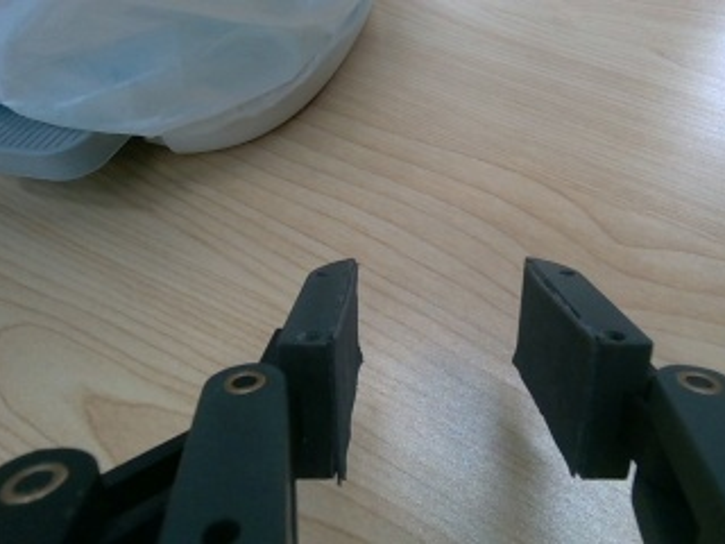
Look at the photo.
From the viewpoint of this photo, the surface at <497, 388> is 127 mm away.
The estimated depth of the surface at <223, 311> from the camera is 151 mm.
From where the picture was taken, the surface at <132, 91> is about 148 mm away.
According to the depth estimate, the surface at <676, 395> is 63 mm from the camera.
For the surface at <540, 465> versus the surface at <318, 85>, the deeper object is the surface at <318, 85>.
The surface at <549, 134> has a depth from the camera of 180 mm.
